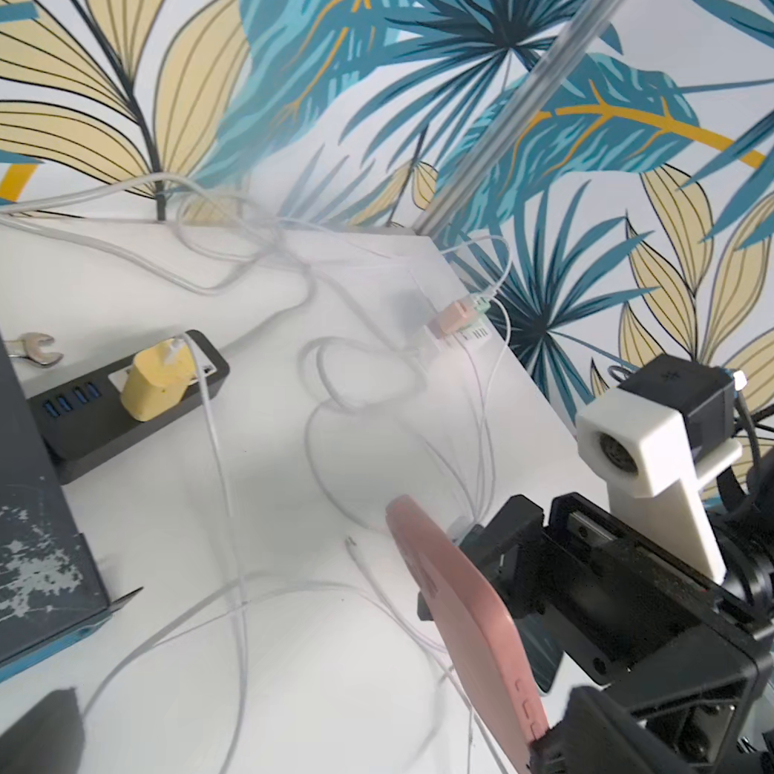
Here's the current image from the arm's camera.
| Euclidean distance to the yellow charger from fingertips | 26.3 centimetres |
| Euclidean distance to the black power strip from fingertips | 28.3 centimetres |
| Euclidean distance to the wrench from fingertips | 35.5 centimetres |
